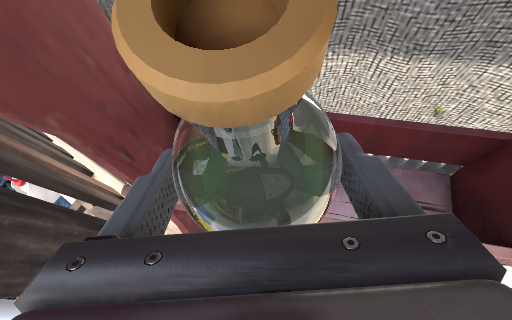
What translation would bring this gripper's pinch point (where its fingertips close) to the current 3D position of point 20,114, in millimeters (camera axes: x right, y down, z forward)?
(-187, -33, 54)

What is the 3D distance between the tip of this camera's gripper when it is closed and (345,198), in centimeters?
37.8

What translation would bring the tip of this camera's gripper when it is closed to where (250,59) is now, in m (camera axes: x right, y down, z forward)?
(-0.002, -0.013, -0.121)

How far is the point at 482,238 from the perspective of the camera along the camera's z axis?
1.305ft

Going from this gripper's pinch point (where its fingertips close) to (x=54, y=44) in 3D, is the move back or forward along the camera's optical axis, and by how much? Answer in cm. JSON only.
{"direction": "forward", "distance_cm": 7.5}

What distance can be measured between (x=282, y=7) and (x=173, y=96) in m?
0.028

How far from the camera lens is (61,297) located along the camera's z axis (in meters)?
0.064

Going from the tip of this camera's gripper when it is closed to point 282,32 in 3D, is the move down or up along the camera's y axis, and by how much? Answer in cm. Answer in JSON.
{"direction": "up", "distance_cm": 1.8}

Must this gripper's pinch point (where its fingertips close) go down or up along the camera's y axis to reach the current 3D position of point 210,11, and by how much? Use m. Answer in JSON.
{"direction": "up", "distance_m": 0.028}

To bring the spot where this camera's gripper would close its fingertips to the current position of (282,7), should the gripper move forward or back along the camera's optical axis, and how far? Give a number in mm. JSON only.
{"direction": "back", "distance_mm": 110}

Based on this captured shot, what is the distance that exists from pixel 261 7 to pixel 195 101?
1.09 inches

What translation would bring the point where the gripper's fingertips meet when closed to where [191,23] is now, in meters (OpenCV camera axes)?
(-0.014, -0.025, -0.108)

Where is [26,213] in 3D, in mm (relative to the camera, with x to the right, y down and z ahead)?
(-269, 63, 323)

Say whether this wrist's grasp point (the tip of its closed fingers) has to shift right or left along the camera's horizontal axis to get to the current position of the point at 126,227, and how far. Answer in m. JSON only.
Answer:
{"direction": "left", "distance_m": 0.049}

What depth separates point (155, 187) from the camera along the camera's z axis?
12.6 centimetres

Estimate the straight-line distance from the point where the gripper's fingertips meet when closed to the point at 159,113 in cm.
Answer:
31.8

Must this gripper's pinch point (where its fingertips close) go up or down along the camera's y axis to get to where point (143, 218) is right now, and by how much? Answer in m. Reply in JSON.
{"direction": "down", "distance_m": 0.025}

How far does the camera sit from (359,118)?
405 millimetres

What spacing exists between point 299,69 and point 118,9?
0.032m

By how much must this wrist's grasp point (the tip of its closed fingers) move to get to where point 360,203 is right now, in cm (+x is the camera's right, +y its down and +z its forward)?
(4.3, 2.1, -4.7)
